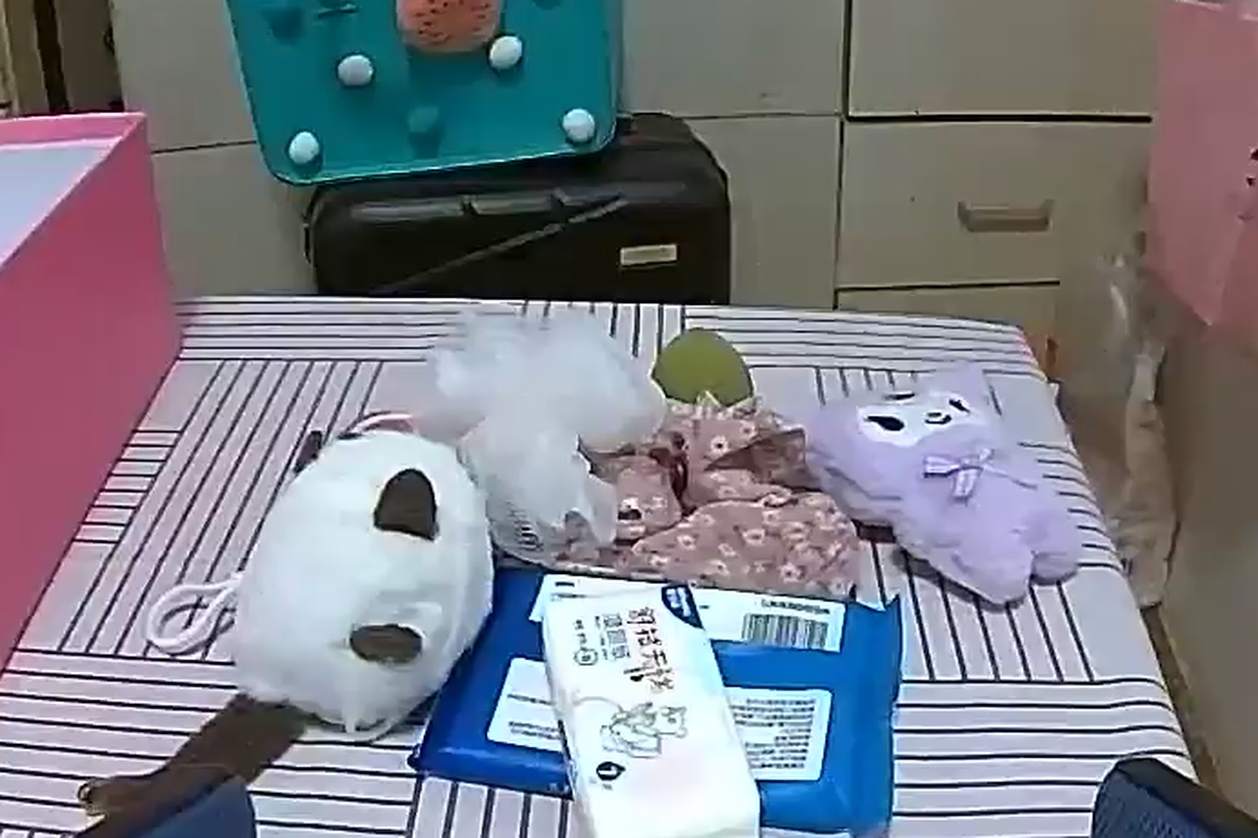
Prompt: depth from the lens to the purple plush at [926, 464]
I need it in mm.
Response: approximately 423mm

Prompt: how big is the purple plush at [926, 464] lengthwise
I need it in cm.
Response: approximately 9.5cm

